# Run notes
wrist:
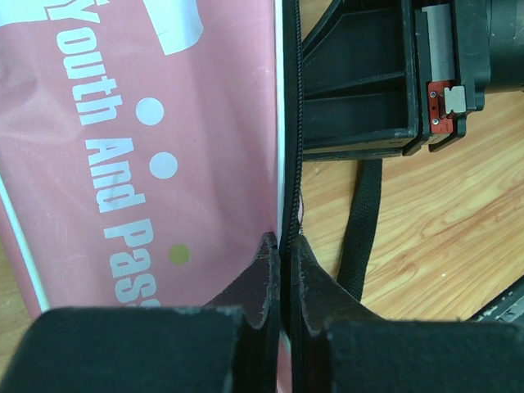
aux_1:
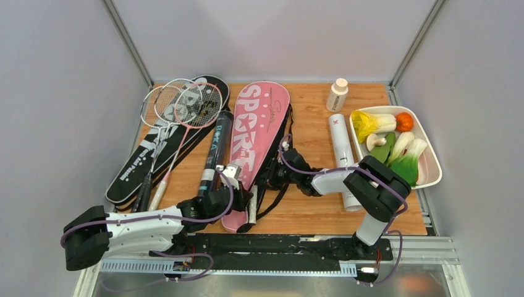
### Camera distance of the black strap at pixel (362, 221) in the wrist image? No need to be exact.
It's roughly 233 mm from the lens.

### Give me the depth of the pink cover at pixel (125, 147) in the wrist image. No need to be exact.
Maybe 182 mm.

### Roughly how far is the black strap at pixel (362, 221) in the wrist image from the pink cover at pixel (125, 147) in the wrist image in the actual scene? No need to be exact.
The distance is about 150 mm.

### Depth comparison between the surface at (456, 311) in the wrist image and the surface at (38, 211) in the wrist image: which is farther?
The more distant is the surface at (456, 311) in the wrist image.

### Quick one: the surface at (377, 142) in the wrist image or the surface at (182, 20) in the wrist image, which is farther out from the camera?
The surface at (182, 20) in the wrist image, by depth.

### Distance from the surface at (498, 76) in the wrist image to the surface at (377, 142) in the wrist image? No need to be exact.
57 mm or so.

